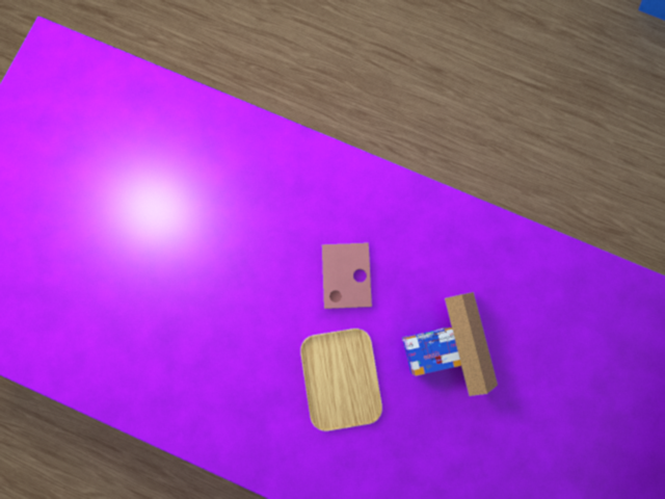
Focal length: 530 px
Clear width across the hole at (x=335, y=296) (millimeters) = 23
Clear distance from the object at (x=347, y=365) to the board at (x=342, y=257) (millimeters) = 41
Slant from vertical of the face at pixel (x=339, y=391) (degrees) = 90
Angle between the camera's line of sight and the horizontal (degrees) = 82
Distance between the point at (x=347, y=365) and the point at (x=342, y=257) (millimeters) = 208
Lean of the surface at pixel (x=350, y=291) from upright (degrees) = 90
